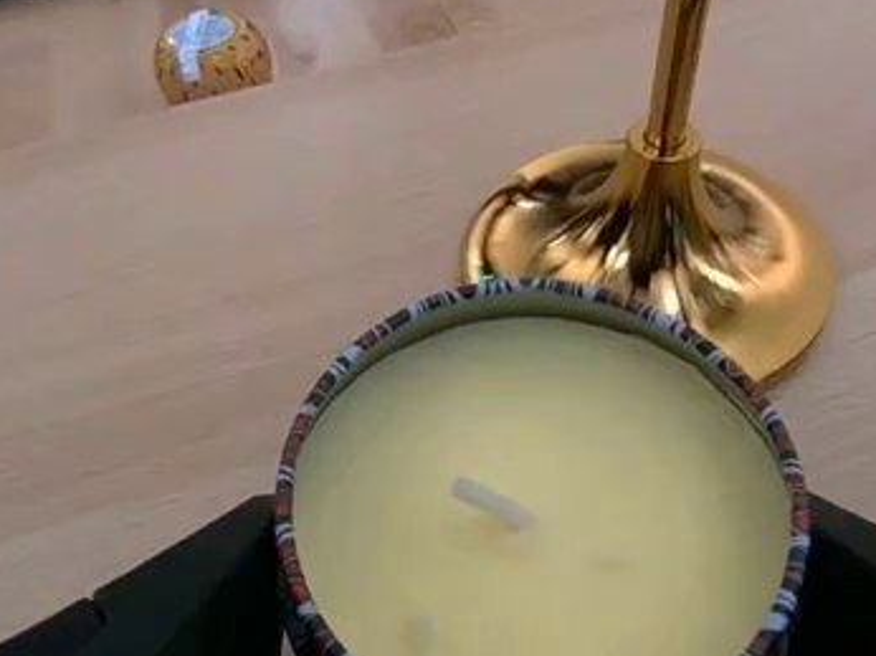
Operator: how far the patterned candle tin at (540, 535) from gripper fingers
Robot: 0.014 m
